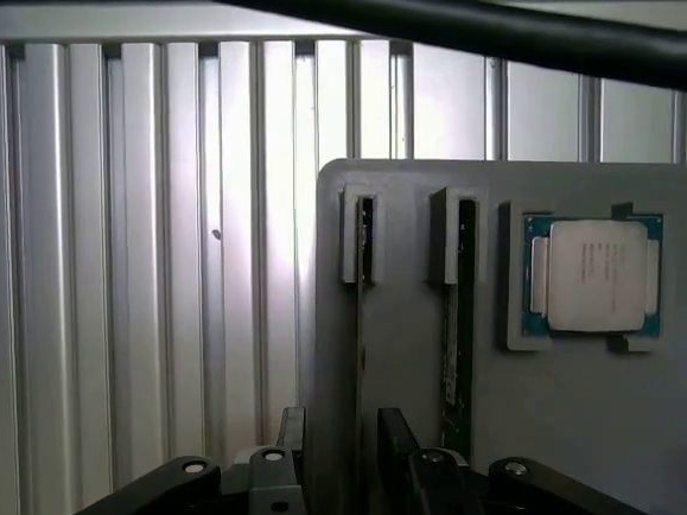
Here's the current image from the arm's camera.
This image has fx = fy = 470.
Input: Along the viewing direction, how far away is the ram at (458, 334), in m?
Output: Its depth is about 0.174 m.
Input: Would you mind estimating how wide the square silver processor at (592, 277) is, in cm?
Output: The square silver processor at (592, 277): about 3.9 cm.
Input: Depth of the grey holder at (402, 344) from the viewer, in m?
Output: Roughly 0.189 m from the viewpoint.
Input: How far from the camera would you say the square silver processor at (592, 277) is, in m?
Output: The camera is 0.175 m from the square silver processor at (592, 277).
